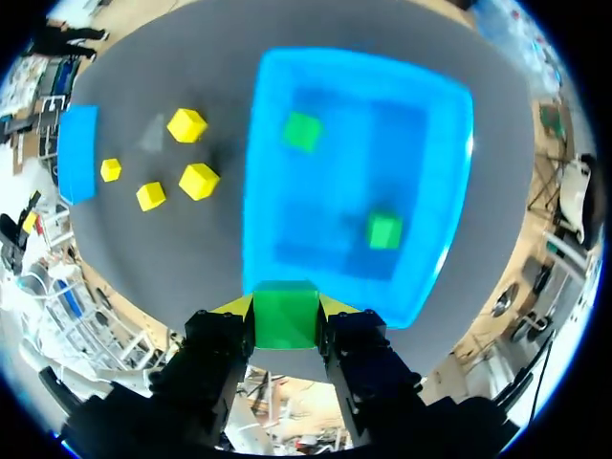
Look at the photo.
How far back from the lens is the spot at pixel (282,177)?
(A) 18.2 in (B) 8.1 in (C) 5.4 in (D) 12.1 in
B

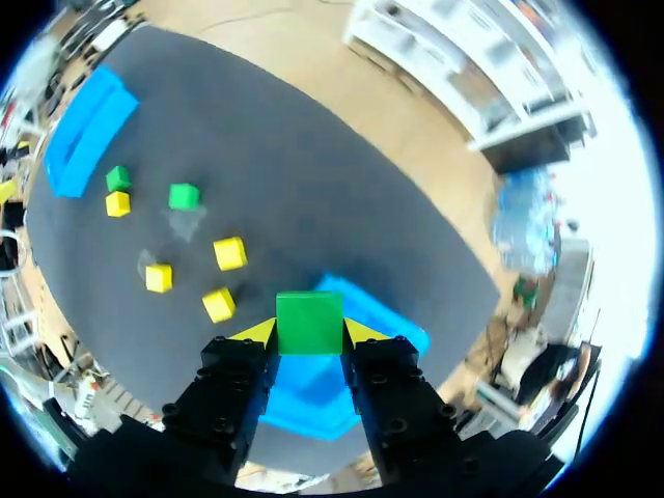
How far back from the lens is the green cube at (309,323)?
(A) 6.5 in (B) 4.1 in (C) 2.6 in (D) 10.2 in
B

